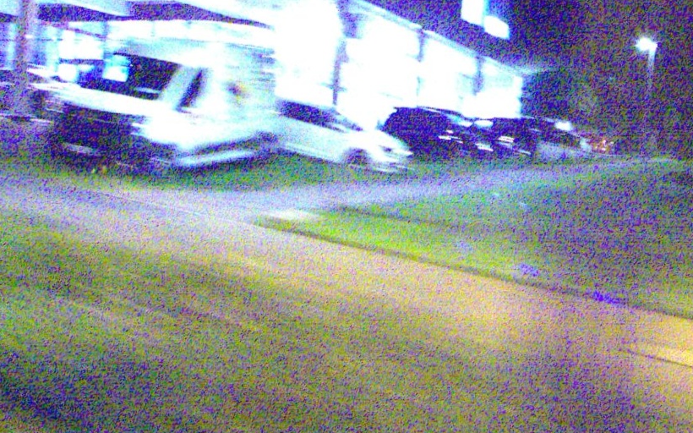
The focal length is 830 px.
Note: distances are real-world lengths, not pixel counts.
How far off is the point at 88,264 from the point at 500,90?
47119mm

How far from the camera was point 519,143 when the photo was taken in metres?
31.1

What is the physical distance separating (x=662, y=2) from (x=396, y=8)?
2562cm

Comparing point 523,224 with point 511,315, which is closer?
point 511,315

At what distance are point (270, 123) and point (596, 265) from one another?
51.8ft

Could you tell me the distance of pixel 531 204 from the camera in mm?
14340

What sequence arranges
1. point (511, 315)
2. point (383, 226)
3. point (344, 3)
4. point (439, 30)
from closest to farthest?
point (511, 315) < point (383, 226) < point (344, 3) < point (439, 30)

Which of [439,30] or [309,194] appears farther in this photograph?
[439,30]

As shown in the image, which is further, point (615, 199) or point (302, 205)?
point (302, 205)

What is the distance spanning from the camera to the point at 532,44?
1592 inches

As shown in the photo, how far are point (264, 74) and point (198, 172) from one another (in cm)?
238

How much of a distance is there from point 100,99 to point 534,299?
30.2 ft

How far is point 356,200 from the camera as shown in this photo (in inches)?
578

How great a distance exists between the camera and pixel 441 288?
7867 mm

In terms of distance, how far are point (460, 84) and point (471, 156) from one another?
2568 cm

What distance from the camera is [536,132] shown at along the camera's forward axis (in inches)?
1227

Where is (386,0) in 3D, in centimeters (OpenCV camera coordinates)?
(134, -681, 2696)

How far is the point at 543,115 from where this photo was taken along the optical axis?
34.6 meters

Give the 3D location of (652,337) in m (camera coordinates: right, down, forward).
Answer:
(2.47, 0.94, 6.54)

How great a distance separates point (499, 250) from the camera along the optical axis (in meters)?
9.97

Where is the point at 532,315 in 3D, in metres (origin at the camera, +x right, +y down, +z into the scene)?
(1.57, 0.80, 6.95)

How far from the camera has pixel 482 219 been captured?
12319 millimetres

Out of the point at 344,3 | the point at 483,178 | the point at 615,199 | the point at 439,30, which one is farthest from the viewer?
the point at 439,30
